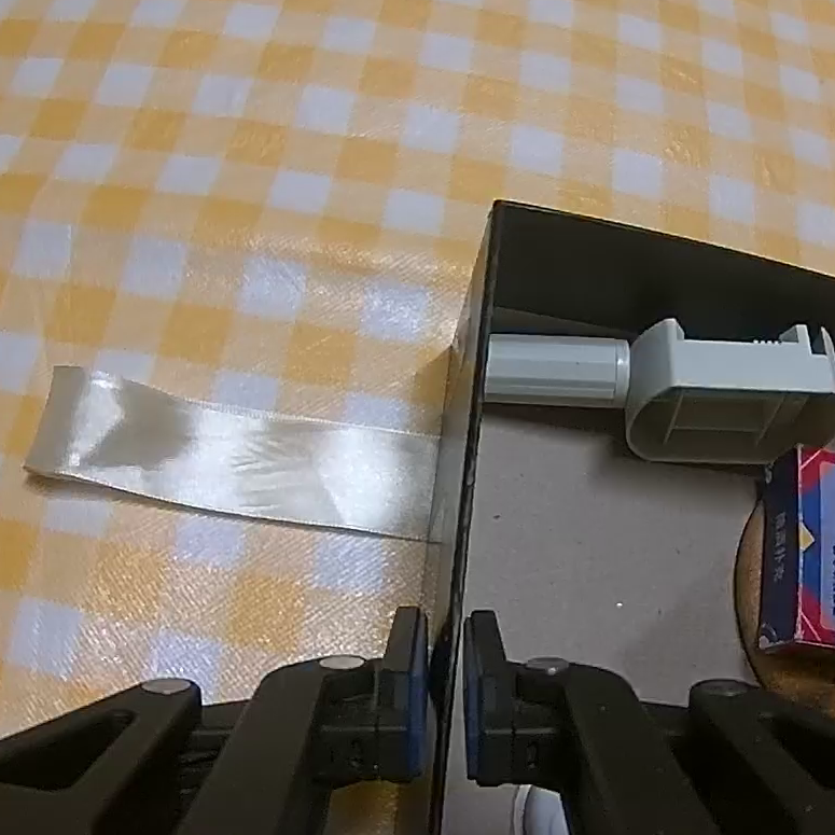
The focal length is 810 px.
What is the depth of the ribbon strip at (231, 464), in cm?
23.1
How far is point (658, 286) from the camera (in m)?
0.21
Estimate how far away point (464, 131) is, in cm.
27.5
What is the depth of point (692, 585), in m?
0.23
